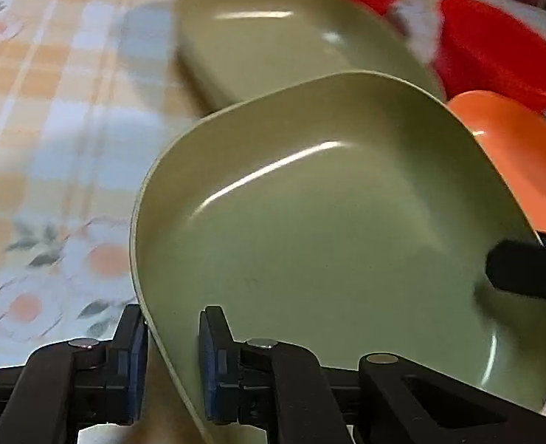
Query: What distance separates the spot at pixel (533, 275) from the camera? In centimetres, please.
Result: 17.5
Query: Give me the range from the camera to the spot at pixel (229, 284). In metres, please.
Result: 0.178
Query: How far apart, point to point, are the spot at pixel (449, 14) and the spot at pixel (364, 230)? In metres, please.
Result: 0.220
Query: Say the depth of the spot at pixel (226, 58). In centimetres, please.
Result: 29.7
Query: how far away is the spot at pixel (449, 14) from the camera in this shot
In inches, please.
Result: 13.6
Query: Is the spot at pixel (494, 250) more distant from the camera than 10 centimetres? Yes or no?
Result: yes
